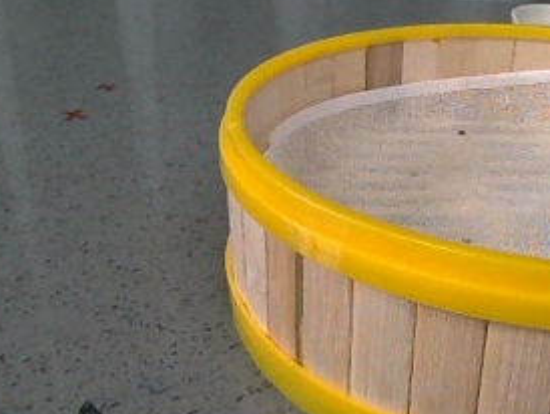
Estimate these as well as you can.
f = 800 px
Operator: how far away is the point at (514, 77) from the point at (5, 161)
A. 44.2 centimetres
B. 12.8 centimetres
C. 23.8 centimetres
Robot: C
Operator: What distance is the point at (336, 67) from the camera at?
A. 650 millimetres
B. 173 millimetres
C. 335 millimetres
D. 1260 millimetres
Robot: C
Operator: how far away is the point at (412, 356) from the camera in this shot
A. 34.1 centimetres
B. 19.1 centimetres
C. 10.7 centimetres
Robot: B
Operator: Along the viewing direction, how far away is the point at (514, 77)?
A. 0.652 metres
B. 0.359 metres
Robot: B
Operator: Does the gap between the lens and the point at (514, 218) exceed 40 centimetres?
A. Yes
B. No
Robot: B
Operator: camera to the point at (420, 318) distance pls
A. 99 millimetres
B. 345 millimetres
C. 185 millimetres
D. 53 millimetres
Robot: C
